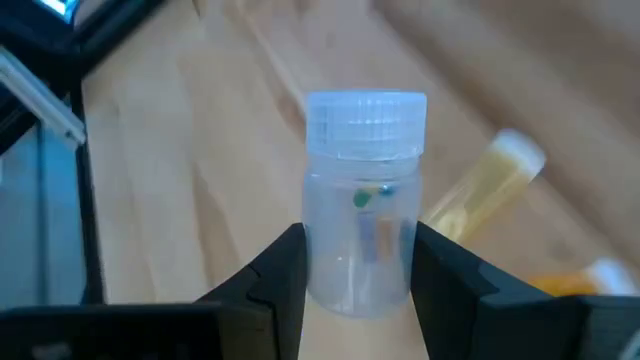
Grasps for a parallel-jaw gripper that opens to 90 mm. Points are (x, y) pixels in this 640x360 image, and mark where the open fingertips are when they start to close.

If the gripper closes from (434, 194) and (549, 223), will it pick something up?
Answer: No

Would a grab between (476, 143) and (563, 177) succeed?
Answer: Yes

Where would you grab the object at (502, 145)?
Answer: [[498, 189], [530, 137]]

